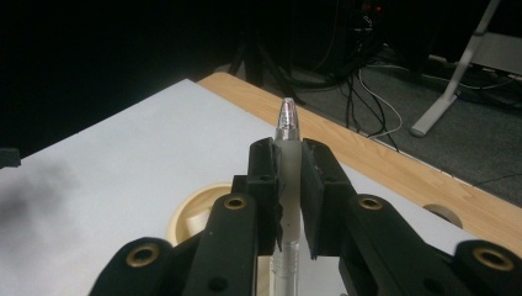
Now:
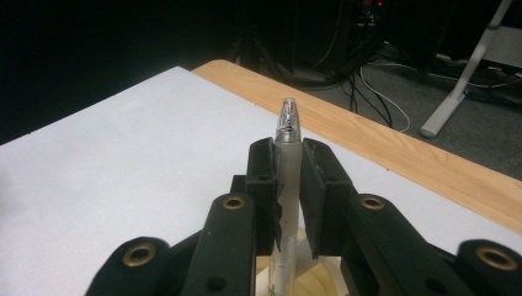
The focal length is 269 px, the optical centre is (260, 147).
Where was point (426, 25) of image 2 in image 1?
[419, 30]
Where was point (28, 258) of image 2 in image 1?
[89, 217]
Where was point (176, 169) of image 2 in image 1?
[185, 160]
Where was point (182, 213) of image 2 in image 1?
[189, 190]
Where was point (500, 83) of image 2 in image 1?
[492, 84]
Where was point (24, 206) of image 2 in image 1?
[81, 185]
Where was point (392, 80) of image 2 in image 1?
[388, 82]
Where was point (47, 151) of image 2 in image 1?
[91, 146]
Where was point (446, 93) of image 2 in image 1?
[439, 94]
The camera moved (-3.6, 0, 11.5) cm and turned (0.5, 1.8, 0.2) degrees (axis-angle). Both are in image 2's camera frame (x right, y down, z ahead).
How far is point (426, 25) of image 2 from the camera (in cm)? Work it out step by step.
Same point in image 1: (419, 30)
Lens distortion: small
Without the rotation = (419, 30) rotated by (-0.5, -1.8, -0.2) degrees = (407, 34)
Disparity in x = 407 - 426 = -19 px
Pixels from centre = 407 - 260 = 147 px
Depth = (focal length · move right - pixels from centre · move ahead) / disparity = (269 · (-3.6) - 147 · 11.5) / (-19) = (-968.4 - 1690.5) / (-19) = -2658.9 / (-19) = 139.9 cm
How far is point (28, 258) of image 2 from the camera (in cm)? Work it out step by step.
Same point in image 1: (89, 217)
Lens distortion: small
Without the rotation = (89, 217) rotated by (-0.5, -1.8, -0.2) degrees = (77, 222)
Disparity in x = 77 - 28 = 49 px
Pixels from centre = 77 - 260 = -183 px
Depth = (focal length · move right - pixels from centre · move ahead) / disparity = (269 · (-3.6) - (-183) · 11.5) / 49 = (-968.4 - (-2104.5)) / 49 = 1136.1 / 49 = 23.2 cm
